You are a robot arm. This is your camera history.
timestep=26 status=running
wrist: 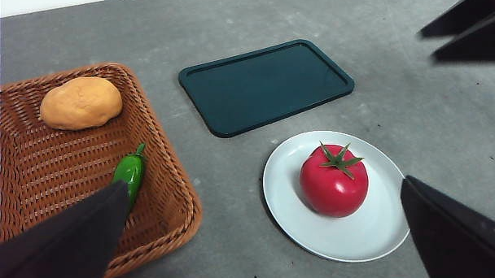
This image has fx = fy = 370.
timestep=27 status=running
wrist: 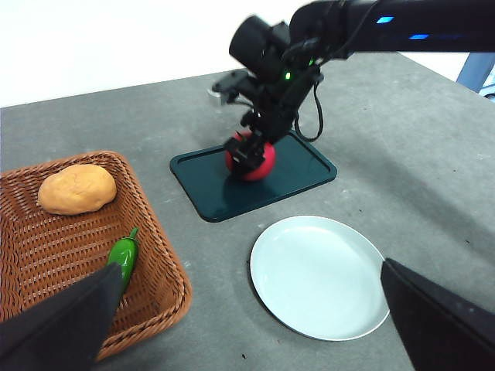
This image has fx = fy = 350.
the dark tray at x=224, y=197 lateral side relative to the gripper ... left
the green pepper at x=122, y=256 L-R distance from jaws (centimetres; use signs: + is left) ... +15
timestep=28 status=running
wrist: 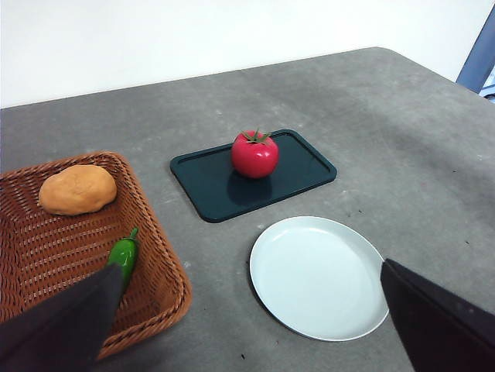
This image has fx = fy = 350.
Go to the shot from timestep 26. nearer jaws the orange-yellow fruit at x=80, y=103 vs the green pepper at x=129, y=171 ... green pepper
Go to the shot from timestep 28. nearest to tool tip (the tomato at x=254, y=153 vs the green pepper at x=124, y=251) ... green pepper
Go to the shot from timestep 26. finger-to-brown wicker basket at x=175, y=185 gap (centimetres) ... 29
